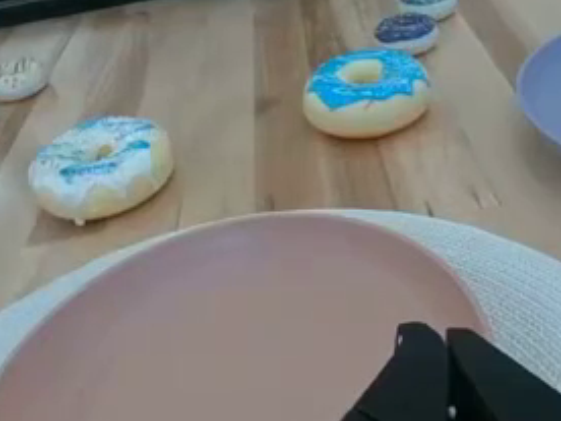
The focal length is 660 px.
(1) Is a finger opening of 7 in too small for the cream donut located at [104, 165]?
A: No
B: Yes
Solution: A
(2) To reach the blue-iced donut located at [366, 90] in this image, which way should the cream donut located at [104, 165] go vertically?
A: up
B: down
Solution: A
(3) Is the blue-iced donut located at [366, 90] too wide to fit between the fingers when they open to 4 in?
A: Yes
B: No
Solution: B
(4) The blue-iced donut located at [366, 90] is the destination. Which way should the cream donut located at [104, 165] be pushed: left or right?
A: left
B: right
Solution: B
